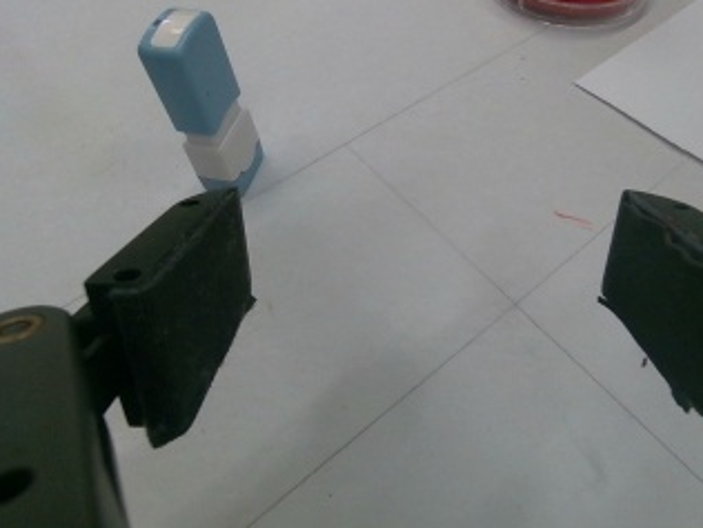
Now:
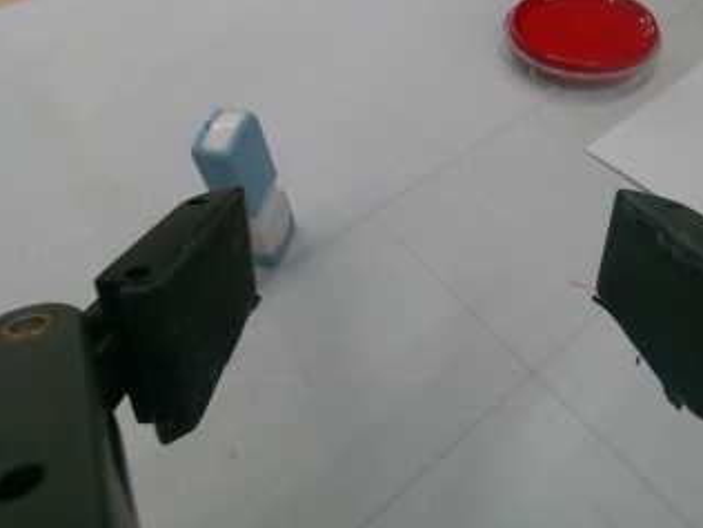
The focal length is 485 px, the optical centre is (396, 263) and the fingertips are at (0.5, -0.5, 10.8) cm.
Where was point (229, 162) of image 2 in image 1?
[180, 63]
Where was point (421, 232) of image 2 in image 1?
[398, 163]
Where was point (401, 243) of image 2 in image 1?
[377, 174]
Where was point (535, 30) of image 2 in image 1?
out of view
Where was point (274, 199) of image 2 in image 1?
[238, 119]
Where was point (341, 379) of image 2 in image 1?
[308, 311]
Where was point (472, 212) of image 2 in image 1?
[454, 144]
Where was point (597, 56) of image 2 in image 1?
out of view
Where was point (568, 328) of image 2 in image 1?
[553, 259]
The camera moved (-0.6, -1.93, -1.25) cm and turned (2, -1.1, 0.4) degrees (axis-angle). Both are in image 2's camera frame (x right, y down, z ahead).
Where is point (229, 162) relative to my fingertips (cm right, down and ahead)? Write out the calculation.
Same point in image 1: (180, 63)
Lens distortion: small
With the camera's turn undone = (180, 63) rotated by (-2, 1.1, -0.4) degrees = (193, 86)
Shift in y = 86 - 162 = -76 px
Pixels from centre = 86 - 263 = -177 px
Depth = (focal length * move down - pixels from centre * move ahead) / shift = (485 * (-1.93) - (-177) * (-1.25)) / (-76) = (-936.05 - 221.25) / (-76) = -1157.3 / (-76) = 15.2 cm
Right of the camera = (x - centre x) * depth / focal length = (229 - 396) * 15.2 / 485 = -5.2 cm
Down from the camera = (y - centre y) * depth / focal length = (162 - 263) * 15.2 / 485 = -3.2 cm
Offset = (right, down, depth) - fingertips = (-5.2, -3.2, 15.2) - (0.5, -0.5, 10.8) = (-5.7, -2.7, 4.4) cm
Between the fingers? no
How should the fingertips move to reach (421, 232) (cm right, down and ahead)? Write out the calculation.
Same point in image 1: (398, 163)
Lens distortion: small
With the camera's turn undone = (398, 163) rotated by (-2, 1.1, -0.4) degrees = (407, 180)
Shift in y = 180 - 232 = -52 px
Pixels from centre = 180 - 263 = -83 px
Depth = (focal length * move down - pixels from centre * move ahead) / shift = (485 * (-1.93) - (-83) * (-1.25)) / (-52) = (-936.05 - 103.75) / (-52) = -1039.8 / (-52) = 20.0 cm
Right of the camera = (x - centre x) * depth / focal length = (421 - 396) * 20.0 / 485 = 1.0 cm
Down from the camera = (y - centre y) * depth / focal length = (232 - 263) * 20.0 / 485 = -1.3 cm
Offset = (right, down, depth) - fingertips = (1.0, -1.3, 20.0) - (0.5, -0.5, 10.8) = (0.5, -0.8, 9.2) cm
Between the fingers? no
